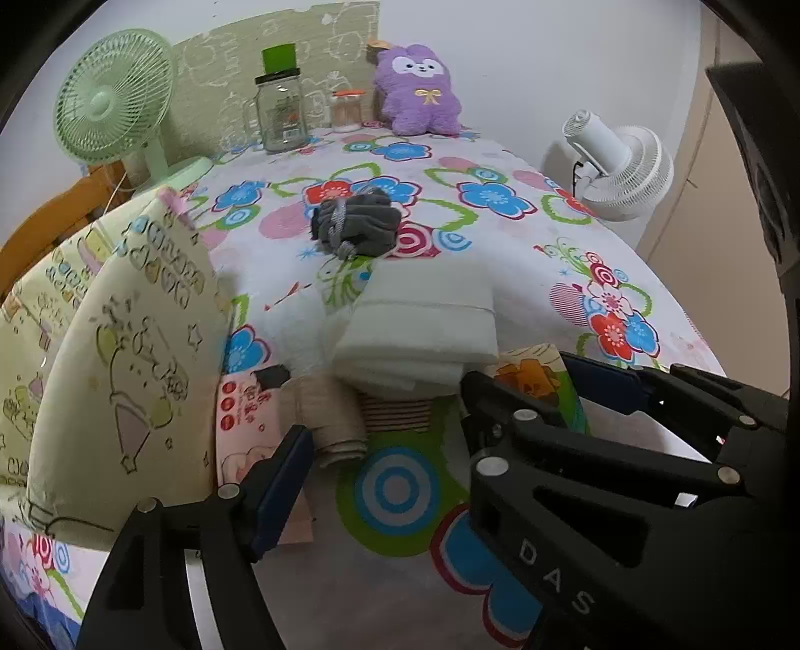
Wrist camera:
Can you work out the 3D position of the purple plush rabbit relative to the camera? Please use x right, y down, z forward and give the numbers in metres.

(0.029, -0.401, 0.381)

